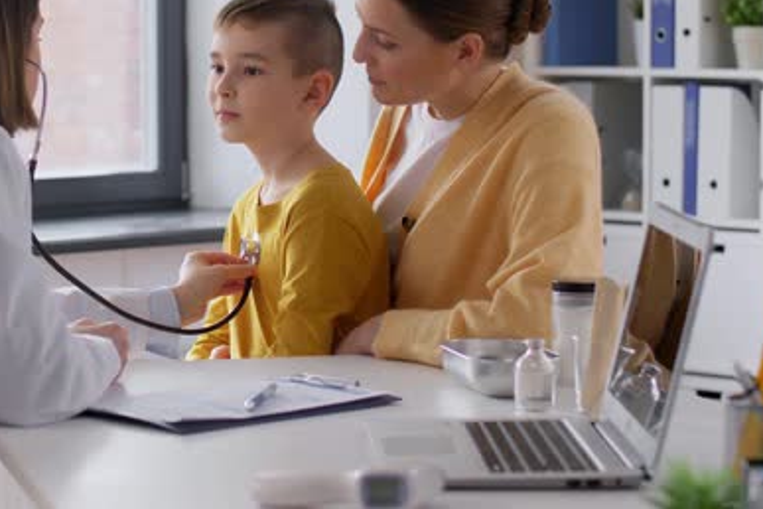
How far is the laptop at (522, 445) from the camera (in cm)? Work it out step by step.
Edge pixels: (388, 456), (687, 216)
Physical size ≈ 36.2 cm
Apparent size = √((687 - 388)² + (456 - 216)²) = 383 px
Focal length ≈ 1750 px
Depth = focal length × physical size / apparent size = 1750 × 36.2 / 383 = 165.4 cm
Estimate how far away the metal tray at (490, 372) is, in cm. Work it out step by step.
Edge pixels: (441, 347), (527, 347)
Physical size ≈ 10.1 cm
Apparent size = 527 - 441 = 86 px
Depth = focal length × physical size / apparent size = 1750 × 10.1 / 86 = 205.5 cm
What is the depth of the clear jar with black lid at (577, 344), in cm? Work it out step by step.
Edge pixels: (592, 279), (579, 408)
Physical size ≈ 14.7 cm
Apparent size = √((592 - 579)² + (408 - 279)²) = 130 px
Depth = focal length × physical size / apparent size = 1750 × 14.7 / 130 = 197.9 cm
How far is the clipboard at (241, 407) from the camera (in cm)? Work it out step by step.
Edge pixels: (84, 414), (395, 395)
Physical size ≈ 34.4 cm
Apparent size = √((395 - 84)² + (414 - 395)²) = 312 px
Depth = focal length × physical size / apparent size = 1750 × 34.4 / 312 = 192.9 cm
